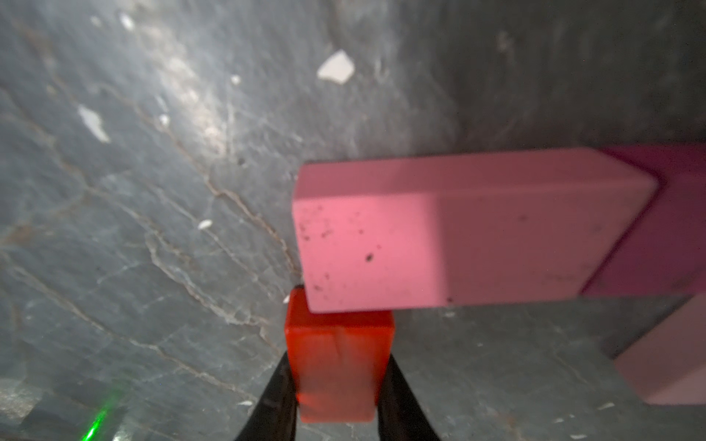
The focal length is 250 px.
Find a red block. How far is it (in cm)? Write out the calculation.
Position in the image: (339, 346)
Opposite edges: (288, 352), (385, 371)
Size in the image = √((385 − 288)² + (371 − 352)²) = 99 px
Real size ≈ 3.0 cm
Distance from the camera = focal length × real size ÷ size in the image = 250 × 3.0 ÷ 99 = 7.6 cm
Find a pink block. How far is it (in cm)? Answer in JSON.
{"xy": [432, 242], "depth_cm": 4.6}
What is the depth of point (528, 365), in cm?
10.4
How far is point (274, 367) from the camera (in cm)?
10.0
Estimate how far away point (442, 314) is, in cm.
8.3
